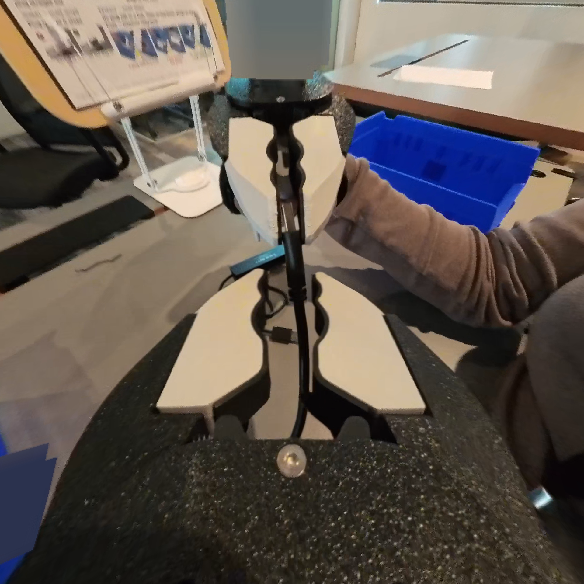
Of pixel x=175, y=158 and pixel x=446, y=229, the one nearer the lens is pixel x=446, y=229.
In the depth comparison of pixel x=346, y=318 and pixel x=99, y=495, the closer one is pixel x=99, y=495.
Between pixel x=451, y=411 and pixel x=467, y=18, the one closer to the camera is pixel x=451, y=411.
